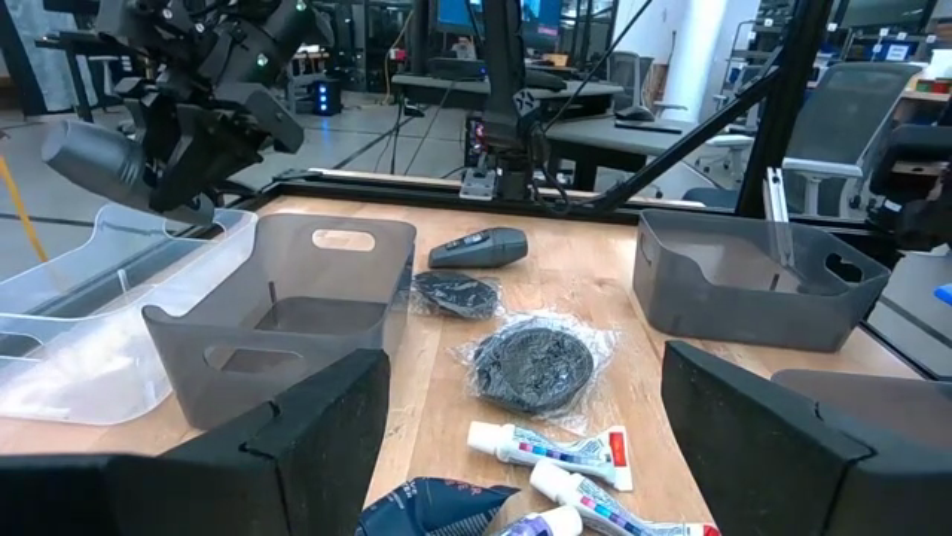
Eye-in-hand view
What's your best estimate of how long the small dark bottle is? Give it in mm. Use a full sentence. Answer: Lengthwise, the small dark bottle comes in at around 117 mm.
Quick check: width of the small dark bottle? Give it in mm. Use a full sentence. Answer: The small dark bottle has a width of 41 mm.
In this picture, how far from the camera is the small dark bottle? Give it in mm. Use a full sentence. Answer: Along the camera's viewing axis, the small dark bottle is 557 mm out.
